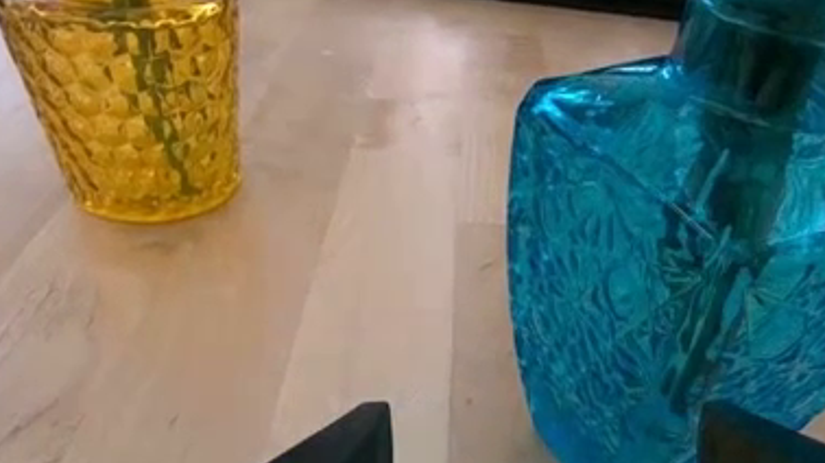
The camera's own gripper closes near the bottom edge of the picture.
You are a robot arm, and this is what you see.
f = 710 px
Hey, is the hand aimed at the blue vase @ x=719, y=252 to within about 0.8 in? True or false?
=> False
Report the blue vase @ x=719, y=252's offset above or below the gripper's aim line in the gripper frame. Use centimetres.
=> 2.9 cm up
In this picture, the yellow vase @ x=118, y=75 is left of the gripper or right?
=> Left
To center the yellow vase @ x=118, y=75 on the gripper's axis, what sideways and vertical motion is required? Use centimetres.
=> 12.4 cm to the left; 5.3 cm up
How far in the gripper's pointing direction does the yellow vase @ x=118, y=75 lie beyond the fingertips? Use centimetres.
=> Approx. 13.5 cm
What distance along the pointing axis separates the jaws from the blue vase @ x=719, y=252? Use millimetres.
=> Approx. 7 mm
